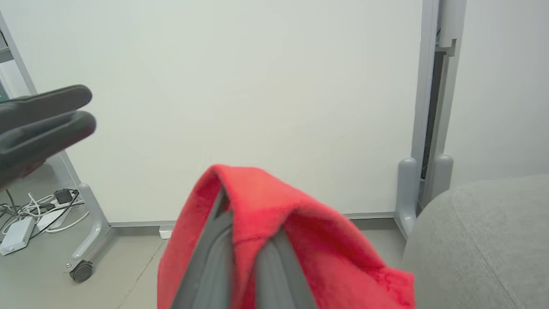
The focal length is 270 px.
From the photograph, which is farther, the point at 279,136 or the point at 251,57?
the point at 279,136

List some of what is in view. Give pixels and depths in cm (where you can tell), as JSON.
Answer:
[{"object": "power strip", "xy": [16, 234], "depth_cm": 95.5}, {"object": "cloth", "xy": [334, 275]}]

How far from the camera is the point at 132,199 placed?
814 millimetres

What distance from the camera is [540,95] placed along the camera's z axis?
600 millimetres

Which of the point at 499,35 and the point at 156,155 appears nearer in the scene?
the point at 499,35

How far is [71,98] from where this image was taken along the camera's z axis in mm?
120

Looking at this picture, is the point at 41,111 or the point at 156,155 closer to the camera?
the point at 41,111

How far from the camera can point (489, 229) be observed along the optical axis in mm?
315

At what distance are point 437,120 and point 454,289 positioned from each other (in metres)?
0.445

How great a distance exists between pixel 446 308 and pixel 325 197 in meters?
0.451

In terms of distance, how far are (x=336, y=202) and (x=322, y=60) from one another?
0.381 m

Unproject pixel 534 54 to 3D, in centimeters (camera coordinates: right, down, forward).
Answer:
(52.4, -20.1, 56.6)

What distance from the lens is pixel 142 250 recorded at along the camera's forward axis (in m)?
0.836

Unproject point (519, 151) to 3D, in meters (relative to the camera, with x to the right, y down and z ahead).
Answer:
(0.575, -0.007, 0.658)

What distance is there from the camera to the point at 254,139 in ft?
2.269

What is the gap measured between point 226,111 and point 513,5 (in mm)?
615

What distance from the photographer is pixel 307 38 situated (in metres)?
0.582

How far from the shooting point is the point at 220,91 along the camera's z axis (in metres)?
0.642
